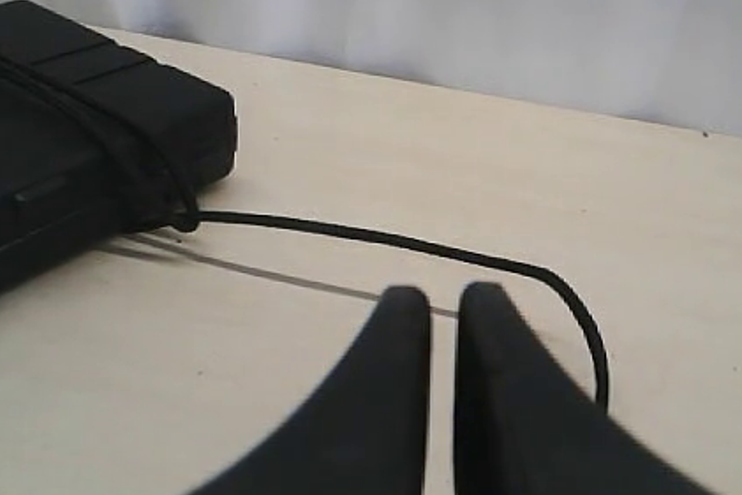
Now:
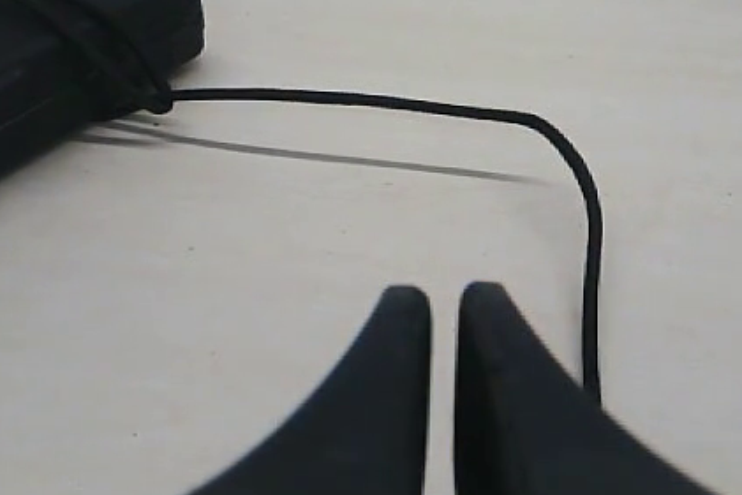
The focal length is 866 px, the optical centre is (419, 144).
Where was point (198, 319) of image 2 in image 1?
[201, 449]
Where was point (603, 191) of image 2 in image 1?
[611, 351]
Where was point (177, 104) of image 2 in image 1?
[202, 225]
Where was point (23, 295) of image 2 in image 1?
[32, 406]
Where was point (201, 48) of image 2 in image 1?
[229, 170]
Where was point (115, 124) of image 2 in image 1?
[140, 237]
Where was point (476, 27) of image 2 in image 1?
[495, 172]
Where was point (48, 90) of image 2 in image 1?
[82, 201]
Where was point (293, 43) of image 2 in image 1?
[317, 171]
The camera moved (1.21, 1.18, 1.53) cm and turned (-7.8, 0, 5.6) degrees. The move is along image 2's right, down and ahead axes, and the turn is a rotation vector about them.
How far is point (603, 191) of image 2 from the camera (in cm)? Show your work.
Match in image 1: (611, 351)
Lens distortion: small
Without the rotation = (611, 351) rotated by (7.8, 0, -5.6) degrees = (620, 211)
Parallax in y = 211 - 191 = 20 px
Pixels from centre = 211 - 144 = 67 px
Depth = (focal length · move down - pixels from centre · move ahead) / parallax = (866 · 1.18 - 67 · 1.53) / 20 = (1021.88 - 102.51) / 20 = 919.37 / 20 = 46.0 cm
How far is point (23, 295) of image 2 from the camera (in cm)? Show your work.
Match in image 1: (32, 406)
Lens distortion: small
Without the rotation = (32, 406) rotated by (7.8, 0, -5.6) degrees = (66, 317)
Parallax in x = 66 - 23 = 43 px
Pixels from centre = 66 - 419 = -353 px
Depth = (focal length · move right - pixels from centre · move ahead) / parallax = (866 · 1.21 - (-353) · 1.53) / 43 = (1047.86 - (-540.09)) / 43 = 1587.95 / 43 = 36.9 cm
